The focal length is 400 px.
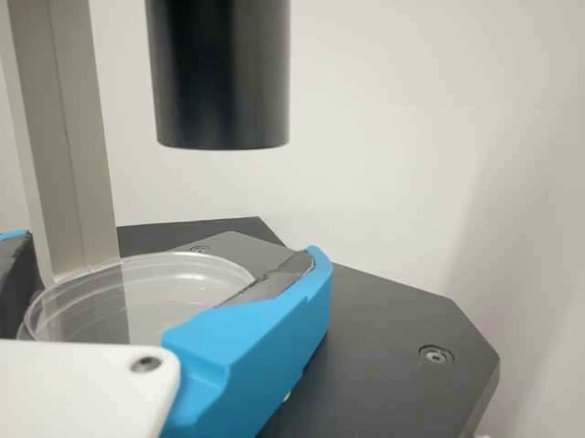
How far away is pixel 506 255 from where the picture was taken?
30.0 cm

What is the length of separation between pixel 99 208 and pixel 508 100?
12.18 inches

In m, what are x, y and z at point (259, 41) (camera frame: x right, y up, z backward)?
(-0.009, 0.048, -0.109)

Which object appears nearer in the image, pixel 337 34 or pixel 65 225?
pixel 65 225

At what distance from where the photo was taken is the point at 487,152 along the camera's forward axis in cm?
33.4

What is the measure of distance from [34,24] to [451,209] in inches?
12.96

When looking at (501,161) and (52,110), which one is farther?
(501,161)

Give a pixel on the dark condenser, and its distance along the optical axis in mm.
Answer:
(219, 73), 108 mm

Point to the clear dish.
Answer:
[128,301]

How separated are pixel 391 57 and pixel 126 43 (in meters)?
0.508

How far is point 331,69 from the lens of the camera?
489 millimetres

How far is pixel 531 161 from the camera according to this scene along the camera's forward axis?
292mm

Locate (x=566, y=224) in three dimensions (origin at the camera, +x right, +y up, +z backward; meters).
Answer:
(0.173, -0.004, -0.256)

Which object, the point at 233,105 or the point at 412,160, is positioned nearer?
the point at 233,105

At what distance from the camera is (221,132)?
0.112 meters

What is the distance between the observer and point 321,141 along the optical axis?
20.48 inches

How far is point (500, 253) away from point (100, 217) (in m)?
0.282

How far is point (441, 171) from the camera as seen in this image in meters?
0.379

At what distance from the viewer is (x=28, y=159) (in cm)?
20.8
